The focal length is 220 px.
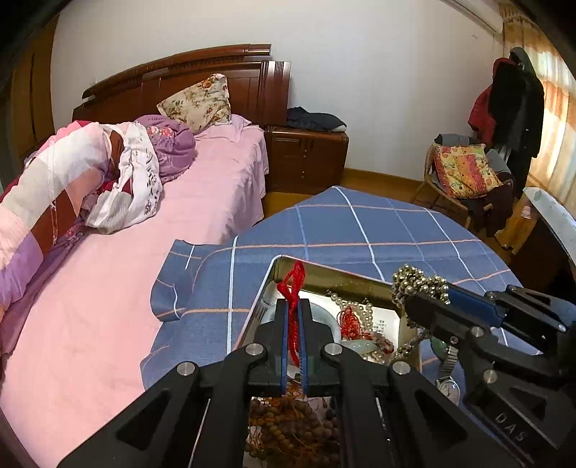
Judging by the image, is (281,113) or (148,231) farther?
(281,113)

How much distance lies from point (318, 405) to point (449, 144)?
1560 mm

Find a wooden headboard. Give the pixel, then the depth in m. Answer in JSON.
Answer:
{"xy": [186, 77], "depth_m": 1.039}

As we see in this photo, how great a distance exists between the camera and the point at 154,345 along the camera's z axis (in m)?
0.296

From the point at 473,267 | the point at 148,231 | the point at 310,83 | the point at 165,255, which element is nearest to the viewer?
the point at 473,267

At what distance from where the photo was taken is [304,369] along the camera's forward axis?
7.2cm

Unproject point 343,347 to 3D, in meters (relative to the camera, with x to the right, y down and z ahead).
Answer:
(0.021, 0.038, 0.078)

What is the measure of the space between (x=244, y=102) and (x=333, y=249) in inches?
53.53

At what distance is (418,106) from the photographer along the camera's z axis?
52.89 inches

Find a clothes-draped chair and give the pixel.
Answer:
(496, 203)

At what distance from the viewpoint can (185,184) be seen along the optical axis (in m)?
0.697

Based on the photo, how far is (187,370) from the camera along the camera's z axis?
6.3cm

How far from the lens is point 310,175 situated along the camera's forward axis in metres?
1.427

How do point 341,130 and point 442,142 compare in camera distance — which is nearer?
point 442,142

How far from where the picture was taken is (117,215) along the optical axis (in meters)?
0.478

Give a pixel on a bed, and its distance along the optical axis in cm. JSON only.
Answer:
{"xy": [202, 201], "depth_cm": 62.8}

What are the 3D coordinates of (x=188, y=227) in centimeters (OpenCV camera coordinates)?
(-26.6, -5.6, 53.4)

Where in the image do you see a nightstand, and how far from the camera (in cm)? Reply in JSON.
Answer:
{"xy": [306, 157], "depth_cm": 134.7}

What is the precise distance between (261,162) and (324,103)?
2.774 ft

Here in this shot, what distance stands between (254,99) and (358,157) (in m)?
1.000

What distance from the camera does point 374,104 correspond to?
54.68 inches
